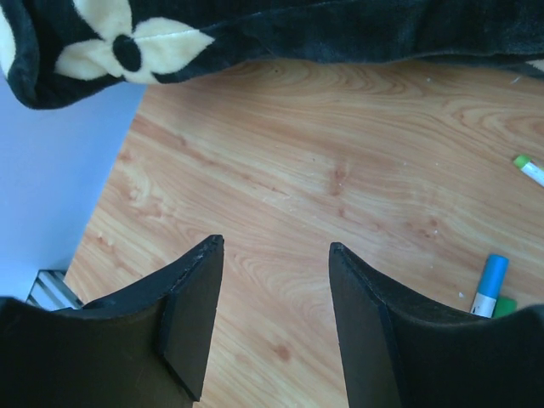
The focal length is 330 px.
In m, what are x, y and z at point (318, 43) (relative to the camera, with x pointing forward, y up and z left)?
(0.224, 0.111, -0.028)

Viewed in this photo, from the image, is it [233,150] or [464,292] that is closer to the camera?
[464,292]

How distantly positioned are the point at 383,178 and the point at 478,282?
111mm

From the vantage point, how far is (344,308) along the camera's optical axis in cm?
11.2

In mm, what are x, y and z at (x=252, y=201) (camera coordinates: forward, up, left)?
(355, 6, 26)

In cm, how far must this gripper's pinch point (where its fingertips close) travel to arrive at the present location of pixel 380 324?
7.9

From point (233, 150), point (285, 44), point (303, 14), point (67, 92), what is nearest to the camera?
point (303, 14)

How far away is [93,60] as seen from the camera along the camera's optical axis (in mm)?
296

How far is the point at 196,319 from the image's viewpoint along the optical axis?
10.3cm

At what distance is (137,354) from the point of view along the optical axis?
0.198 feet

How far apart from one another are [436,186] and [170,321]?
0.837 feet

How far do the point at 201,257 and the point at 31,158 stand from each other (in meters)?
0.441

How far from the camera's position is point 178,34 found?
260 mm

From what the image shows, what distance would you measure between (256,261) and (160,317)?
0.270 meters

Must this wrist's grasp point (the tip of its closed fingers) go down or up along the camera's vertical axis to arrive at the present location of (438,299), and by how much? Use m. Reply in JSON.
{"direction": "down", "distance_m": 0.054}

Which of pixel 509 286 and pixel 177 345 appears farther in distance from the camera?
pixel 509 286

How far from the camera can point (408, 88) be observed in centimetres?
29.8

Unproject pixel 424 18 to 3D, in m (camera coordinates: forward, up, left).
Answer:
(0.188, 0.108, -0.085)

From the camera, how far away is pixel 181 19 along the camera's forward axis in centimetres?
25.3

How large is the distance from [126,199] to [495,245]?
424 mm

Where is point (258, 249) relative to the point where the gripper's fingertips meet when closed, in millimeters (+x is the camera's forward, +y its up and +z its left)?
(192, -25, 18)

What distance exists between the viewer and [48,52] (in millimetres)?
278

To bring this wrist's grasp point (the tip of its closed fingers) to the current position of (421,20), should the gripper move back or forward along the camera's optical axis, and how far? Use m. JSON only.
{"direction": "forward", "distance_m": 0.041}

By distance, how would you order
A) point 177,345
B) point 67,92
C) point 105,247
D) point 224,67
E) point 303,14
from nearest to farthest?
point 177,345
point 303,14
point 224,67
point 67,92
point 105,247

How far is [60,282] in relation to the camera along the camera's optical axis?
1.626ft

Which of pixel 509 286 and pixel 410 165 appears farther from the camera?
pixel 410 165

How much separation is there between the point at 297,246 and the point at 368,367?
0.784ft
